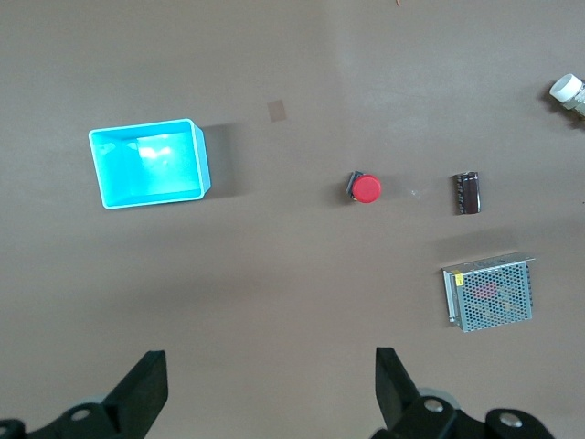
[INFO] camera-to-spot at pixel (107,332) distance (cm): 60.5
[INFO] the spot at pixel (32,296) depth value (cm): 59.4
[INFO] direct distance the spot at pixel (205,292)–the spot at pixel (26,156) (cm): 35.1
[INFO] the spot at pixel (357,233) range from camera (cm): 56.9
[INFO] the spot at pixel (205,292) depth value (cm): 59.0
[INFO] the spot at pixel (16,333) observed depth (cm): 60.7
